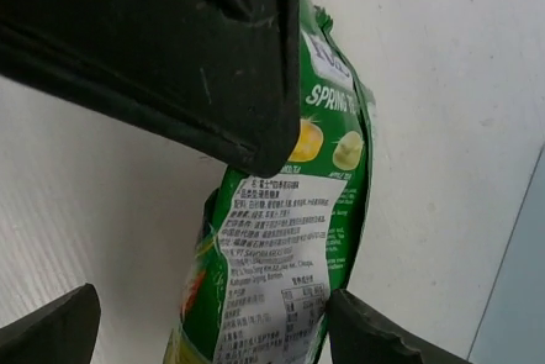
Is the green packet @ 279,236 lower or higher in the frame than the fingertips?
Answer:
Higher.
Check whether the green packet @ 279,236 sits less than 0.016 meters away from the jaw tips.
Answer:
No.
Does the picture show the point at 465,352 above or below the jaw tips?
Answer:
Below.
